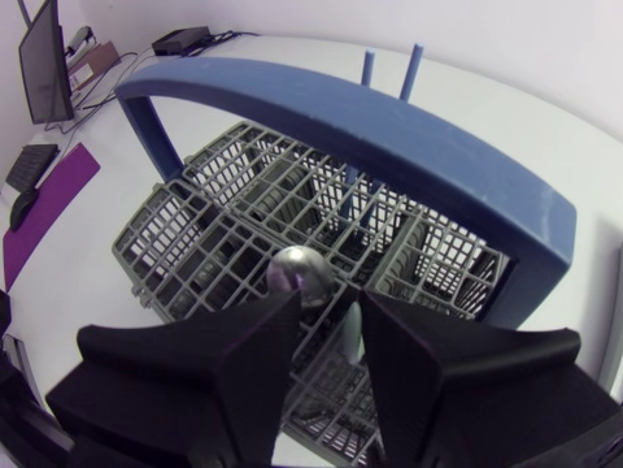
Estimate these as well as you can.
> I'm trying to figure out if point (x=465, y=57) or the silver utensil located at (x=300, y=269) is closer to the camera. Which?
the silver utensil located at (x=300, y=269)
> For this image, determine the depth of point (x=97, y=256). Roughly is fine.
about 34 cm
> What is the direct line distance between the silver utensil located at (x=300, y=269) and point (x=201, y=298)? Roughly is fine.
about 6 cm
